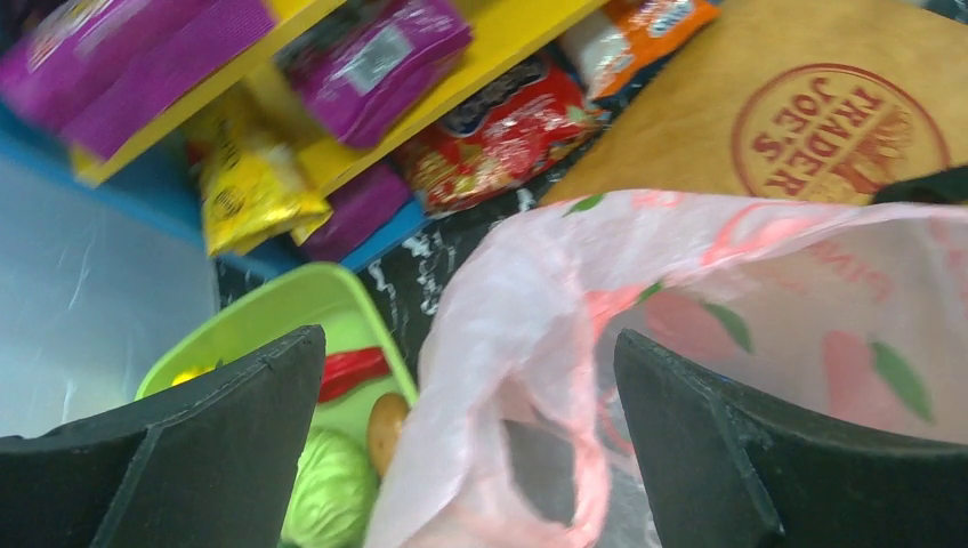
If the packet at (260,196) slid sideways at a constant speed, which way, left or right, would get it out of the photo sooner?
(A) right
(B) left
(B)
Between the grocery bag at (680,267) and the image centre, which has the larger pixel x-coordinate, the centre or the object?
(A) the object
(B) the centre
(A)
